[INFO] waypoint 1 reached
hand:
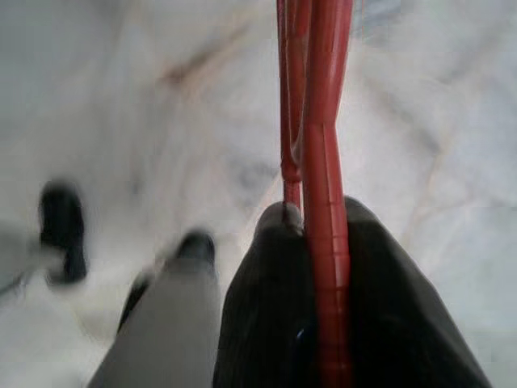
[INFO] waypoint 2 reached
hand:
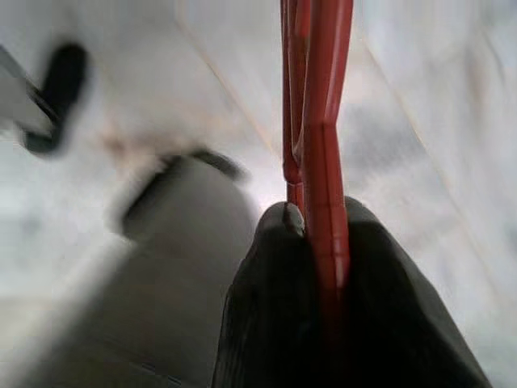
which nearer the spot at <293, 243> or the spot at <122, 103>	The spot at <293, 243>.
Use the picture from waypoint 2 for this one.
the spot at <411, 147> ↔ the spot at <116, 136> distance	0.55m.
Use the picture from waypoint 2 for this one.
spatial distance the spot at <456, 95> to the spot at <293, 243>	0.71m.
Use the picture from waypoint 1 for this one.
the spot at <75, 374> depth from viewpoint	0.61m.
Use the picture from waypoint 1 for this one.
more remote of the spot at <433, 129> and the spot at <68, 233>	The spot at <433, 129>.
